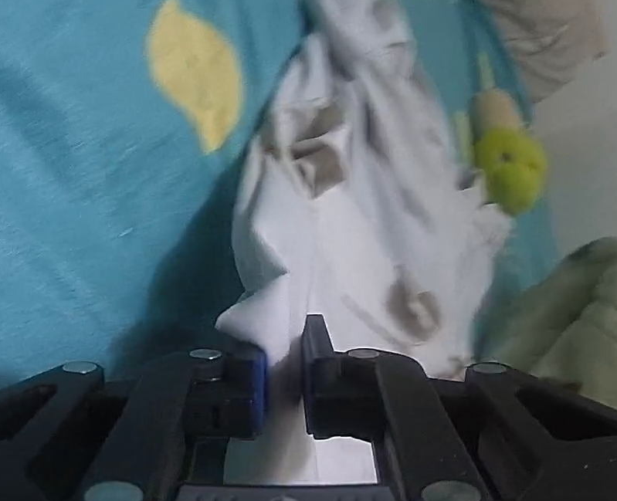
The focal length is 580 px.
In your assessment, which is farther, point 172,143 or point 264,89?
point 264,89

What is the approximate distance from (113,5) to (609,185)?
1384mm

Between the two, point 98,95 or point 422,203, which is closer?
point 98,95

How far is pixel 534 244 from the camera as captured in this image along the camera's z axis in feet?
3.187

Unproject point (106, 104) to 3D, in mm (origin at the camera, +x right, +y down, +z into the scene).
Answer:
(-76, -54, 202)

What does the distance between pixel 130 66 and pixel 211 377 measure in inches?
6.18

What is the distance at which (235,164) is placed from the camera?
0.853ft

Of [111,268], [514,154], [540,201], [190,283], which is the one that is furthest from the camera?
[540,201]

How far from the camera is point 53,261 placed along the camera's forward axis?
0.563 feet

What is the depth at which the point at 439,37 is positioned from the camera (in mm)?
728

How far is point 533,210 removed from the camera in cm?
107.5

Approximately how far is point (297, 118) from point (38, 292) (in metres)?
0.153

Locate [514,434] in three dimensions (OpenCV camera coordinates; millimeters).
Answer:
(30, 27, 77)

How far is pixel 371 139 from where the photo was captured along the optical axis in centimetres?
35.0

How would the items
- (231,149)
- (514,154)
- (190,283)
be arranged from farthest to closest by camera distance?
(514,154), (231,149), (190,283)

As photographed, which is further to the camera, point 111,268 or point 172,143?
point 172,143

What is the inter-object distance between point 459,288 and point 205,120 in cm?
26.7

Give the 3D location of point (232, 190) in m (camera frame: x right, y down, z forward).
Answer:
(-0.034, -0.027, 0.256)

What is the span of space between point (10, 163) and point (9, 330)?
53mm

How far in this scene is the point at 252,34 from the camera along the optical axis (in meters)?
0.298

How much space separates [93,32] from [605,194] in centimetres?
138.2

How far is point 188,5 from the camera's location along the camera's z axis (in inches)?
10.07

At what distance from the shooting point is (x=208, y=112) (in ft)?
0.823
